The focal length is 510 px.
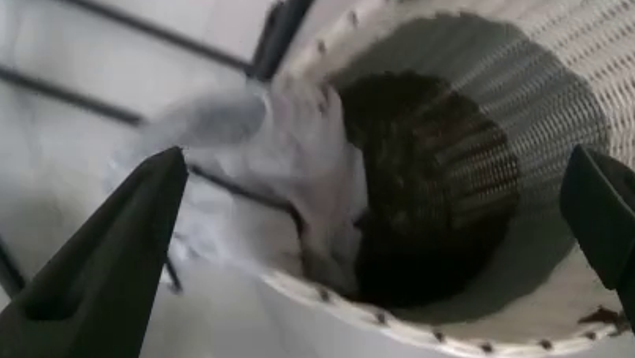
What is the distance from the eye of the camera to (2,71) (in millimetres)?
720

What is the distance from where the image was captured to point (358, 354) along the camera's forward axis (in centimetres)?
78.5

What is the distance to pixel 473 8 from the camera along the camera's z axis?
571 mm

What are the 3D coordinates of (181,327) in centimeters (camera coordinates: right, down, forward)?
(-19.1, 20.8, 72.3)

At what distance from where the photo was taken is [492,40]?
0.626 metres

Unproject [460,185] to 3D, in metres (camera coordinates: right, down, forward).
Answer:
(0.235, 0.010, 0.830)

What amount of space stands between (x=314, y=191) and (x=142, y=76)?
1.641 feet

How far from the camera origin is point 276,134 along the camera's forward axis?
0.294m

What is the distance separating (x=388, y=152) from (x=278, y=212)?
0.527 meters

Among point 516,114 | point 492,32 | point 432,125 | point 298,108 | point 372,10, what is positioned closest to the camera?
point 298,108

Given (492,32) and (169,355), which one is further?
(169,355)

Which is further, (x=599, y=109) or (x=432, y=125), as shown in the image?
(x=432, y=125)

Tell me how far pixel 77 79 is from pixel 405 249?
0.562m

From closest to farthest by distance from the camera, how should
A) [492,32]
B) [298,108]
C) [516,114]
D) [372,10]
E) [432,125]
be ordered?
[298,108], [372,10], [492,32], [516,114], [432,125]

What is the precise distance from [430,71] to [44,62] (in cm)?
55.3

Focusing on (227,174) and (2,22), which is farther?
(2,22)

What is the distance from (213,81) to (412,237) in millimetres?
407

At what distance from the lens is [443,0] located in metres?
0.532

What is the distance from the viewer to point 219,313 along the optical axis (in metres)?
0.740

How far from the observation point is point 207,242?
0.330 meters

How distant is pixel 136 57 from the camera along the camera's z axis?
77.7 cm

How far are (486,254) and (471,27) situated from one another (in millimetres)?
305

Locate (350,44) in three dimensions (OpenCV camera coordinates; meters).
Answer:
(0.028, -0.113, 0.428)
